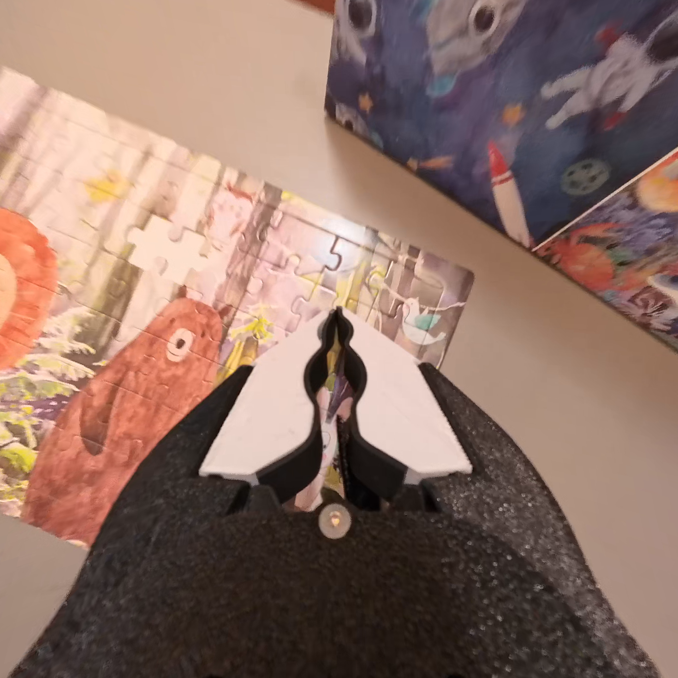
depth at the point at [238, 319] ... 16 cm
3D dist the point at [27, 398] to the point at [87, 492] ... 6 cm
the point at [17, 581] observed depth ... 14 cm
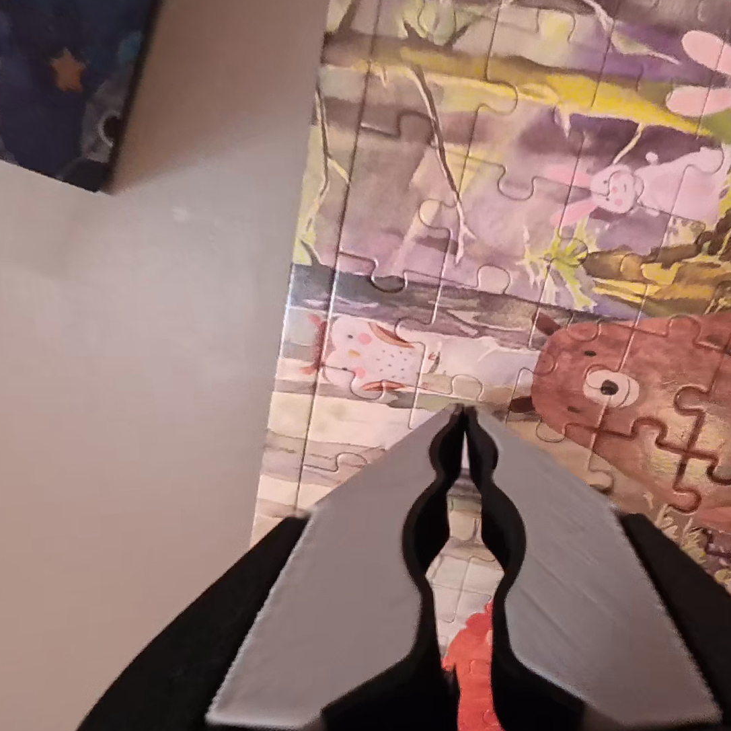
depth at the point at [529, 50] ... 16 cm
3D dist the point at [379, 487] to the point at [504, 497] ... 2 cm
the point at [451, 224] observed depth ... 17 cm
